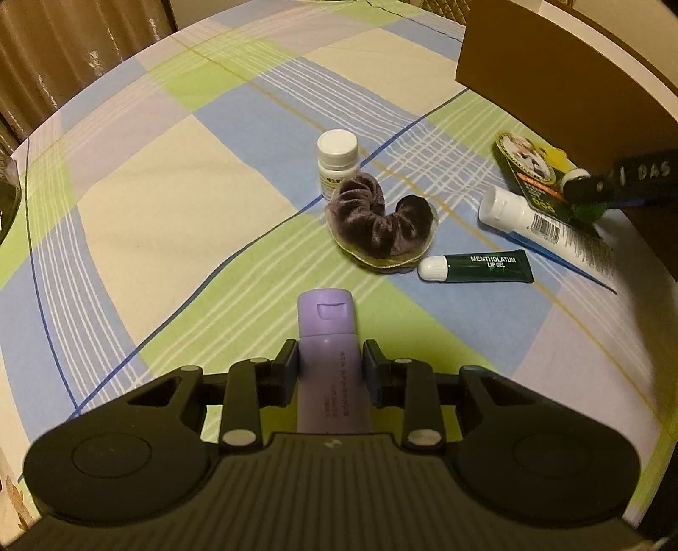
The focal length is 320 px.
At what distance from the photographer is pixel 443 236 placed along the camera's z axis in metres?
0.202

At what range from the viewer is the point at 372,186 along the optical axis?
0.601 ft

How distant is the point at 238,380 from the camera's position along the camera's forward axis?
0.088 meters

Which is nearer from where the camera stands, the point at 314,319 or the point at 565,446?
the point at 565,446

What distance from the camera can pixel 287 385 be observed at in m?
0.107

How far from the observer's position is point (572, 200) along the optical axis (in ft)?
0.559

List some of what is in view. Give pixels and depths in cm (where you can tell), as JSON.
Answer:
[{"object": "white tube", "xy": [538, 221], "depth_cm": 17.7}, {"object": "dark velvet scrunchie", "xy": [379, 223], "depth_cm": 16.6}, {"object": "purple tube", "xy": [326, 322], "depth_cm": 14.3}, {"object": "green lip gel tube", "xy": [483, 267], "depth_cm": 18.0}, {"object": "white pill bottle", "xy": [338, 159], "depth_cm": 18.0}, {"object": "dark bar", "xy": [619, 182]}]

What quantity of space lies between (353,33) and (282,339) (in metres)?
0.397

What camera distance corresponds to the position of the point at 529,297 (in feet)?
0.594

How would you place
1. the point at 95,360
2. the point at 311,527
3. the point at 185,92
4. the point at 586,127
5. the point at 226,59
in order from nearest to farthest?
the point at 311,527 < the point at 95,360 < the point at 586,127 < the point at 185,92 < the point at 226,59

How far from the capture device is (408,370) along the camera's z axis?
96mm

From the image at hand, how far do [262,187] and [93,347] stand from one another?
0.171 metres

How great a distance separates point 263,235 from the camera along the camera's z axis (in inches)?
8.06

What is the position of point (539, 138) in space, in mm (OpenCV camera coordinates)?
(209, -134, 250)

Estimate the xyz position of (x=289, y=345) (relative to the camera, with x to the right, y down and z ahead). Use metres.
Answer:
(-0.019, 0.033, 0.138)

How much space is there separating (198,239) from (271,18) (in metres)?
0.413

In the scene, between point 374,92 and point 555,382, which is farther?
point 374,92

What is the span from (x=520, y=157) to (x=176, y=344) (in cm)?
29.5
